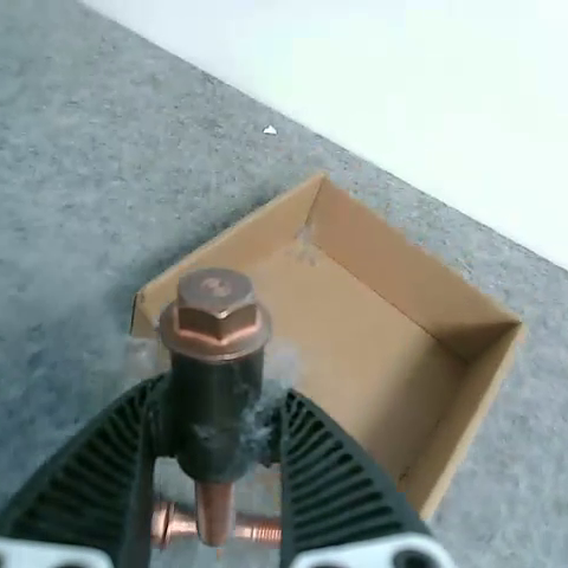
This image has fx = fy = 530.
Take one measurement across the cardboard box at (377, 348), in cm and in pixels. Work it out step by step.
True size ≈ 15.5 cm
Edges: (208, 243), (483, 414)
Size in pixels = √((483 − 208)² + (414 − 243)²) = 324 px
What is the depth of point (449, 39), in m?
0.374
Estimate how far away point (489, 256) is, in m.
0.414
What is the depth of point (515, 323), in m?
0.300
